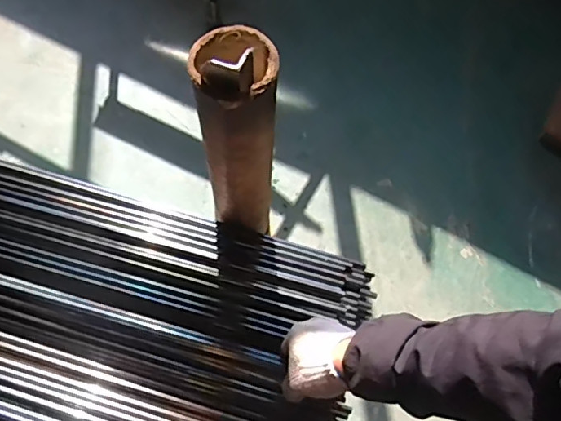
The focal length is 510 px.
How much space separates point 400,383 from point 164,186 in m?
1.180

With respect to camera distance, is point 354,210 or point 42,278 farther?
point 354,210

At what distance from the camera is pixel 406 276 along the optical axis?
1530mm

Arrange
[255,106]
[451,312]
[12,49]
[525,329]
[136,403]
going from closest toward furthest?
1. [525,329]
2. [255,106]
3. [136,403]
4. [451,312]
5. [12,49]

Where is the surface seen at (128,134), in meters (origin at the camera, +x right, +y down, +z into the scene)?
(-0.500, -0.251, 1.687)

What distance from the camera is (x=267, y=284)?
752mm

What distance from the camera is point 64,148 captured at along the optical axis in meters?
1.646

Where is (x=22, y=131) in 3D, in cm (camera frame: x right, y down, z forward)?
(-84.2, -25.7, 167.7)

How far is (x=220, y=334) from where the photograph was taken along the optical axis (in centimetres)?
71.5

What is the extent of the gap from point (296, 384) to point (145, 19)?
159.9 centimetres

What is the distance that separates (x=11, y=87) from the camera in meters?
1.760

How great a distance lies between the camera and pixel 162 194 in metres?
1.539

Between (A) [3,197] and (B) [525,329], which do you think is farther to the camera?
(A) [3,197]

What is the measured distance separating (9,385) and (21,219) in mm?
241

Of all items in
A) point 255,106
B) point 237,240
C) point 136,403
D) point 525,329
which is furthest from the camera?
point 237,240

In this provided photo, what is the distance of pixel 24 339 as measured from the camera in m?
0.714

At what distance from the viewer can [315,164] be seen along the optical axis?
65.74 inches

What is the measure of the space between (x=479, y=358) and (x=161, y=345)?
430 mm

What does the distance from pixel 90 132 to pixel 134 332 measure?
1.142 m

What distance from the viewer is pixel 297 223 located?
1.565 meters

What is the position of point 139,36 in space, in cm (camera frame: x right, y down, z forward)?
(-50.3, -61.9, 182.5)

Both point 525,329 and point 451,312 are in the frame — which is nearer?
point 525,329

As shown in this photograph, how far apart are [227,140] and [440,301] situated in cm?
115.9
